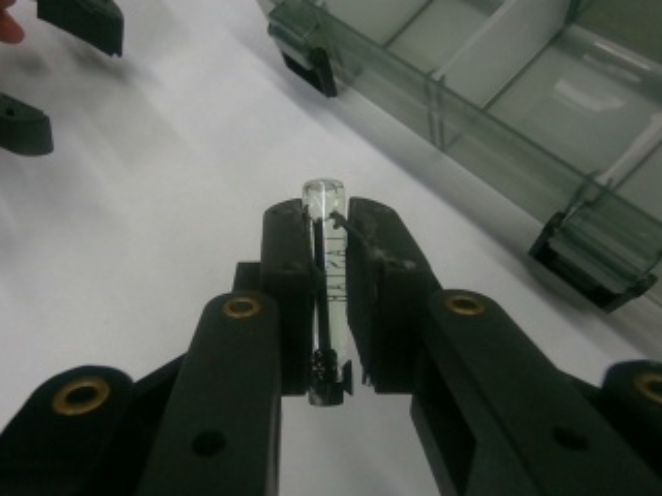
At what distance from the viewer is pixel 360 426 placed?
0.467 ft

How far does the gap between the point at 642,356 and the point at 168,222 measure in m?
0.17

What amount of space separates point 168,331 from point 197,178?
0.07 metres

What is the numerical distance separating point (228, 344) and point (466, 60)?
4.12 inches

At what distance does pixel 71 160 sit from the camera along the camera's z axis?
0.21 meters

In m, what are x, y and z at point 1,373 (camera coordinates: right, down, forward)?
(-0.146, 0.055, 0.186)

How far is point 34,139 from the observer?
159 mm

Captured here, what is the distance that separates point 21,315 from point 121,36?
134mm

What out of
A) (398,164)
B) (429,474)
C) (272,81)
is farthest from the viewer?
(272,81)

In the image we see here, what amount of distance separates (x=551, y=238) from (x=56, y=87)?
0.807 ft

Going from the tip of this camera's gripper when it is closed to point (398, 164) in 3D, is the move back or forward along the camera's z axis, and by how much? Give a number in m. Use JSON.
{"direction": "forward", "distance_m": 0.052}

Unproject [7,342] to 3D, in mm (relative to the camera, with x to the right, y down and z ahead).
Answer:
(-146, 42, 190)

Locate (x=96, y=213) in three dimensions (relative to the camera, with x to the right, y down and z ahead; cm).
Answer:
(-10.7, -1.6, 19.6)

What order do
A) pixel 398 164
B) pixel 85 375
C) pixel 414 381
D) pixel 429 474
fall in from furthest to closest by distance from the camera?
pixel 398 164 → pixel 429 474 → pixel 414 381 → pixel 85 375

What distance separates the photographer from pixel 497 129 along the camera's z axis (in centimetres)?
11.4

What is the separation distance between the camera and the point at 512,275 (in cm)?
14.4

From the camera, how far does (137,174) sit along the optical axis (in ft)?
0.64

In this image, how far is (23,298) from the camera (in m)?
0.19

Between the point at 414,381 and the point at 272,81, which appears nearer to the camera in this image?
the point at 414,381

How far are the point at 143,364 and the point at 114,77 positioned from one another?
146 mm

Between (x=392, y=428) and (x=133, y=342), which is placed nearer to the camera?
(x=392, y=428)

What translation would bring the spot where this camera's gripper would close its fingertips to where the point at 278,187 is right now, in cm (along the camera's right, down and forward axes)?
(-2.0, -3.0, 6.3)

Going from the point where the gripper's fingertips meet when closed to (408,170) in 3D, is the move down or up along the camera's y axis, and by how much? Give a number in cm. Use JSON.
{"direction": "up", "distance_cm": 3.4}

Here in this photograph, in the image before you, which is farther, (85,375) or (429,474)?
(429,474)

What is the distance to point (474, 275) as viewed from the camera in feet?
0.48

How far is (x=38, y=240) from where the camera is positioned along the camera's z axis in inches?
7.93

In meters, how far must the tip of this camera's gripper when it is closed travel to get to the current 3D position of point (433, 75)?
0.06
